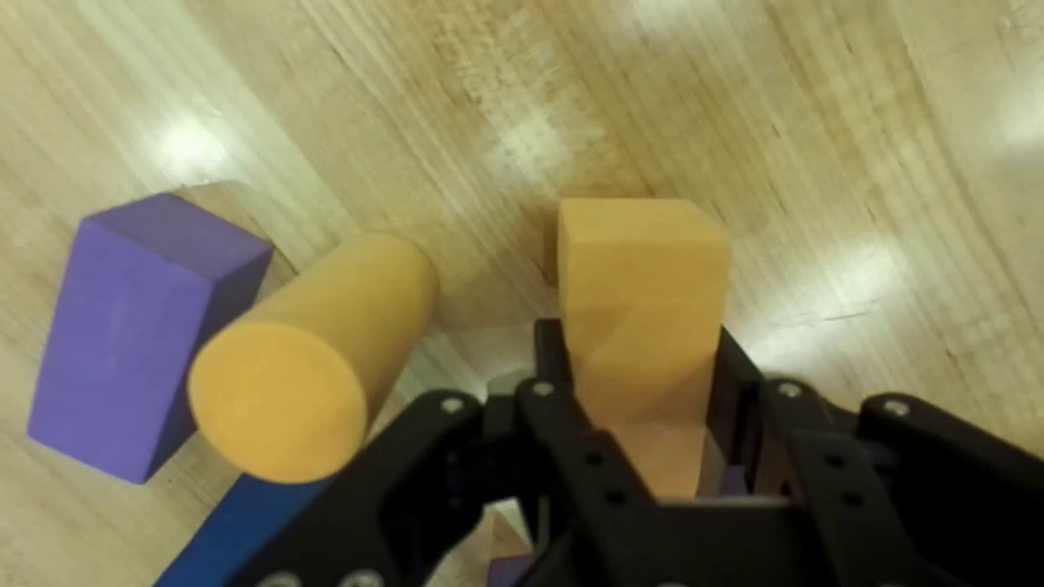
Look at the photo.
[request] Width of the upright orange cylinder please.
[reply] 1.5 inches.
[request] Which has the larger depth value, the blue block or the orange arch?
[reply] The blue block.
[request] Range to the upright orange cylinder?
[reply] 4.9 inches.
